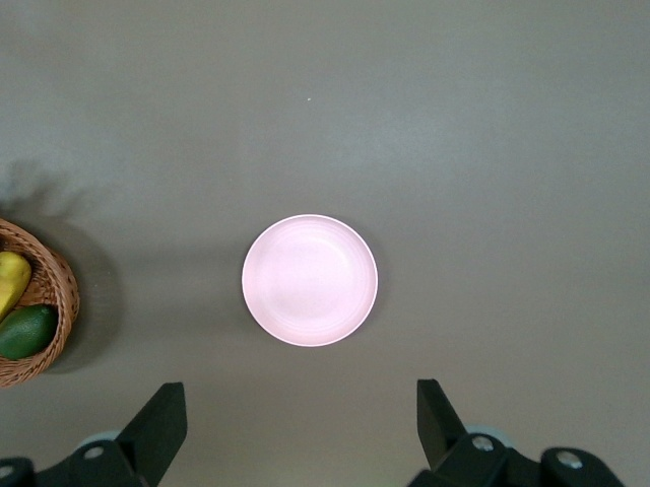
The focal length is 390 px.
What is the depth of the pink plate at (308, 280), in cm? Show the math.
True size ≈ 19.9 cm
Opposite edges: (241, 280), (378, 280)
Size in pixels = 378 - 241 = 137 px
Depth = focal length · true size / size in pixels = 390 · 19.9 / 137 = 56.6 cm
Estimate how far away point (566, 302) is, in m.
0.598
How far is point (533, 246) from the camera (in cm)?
58.6
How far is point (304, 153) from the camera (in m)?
0.567
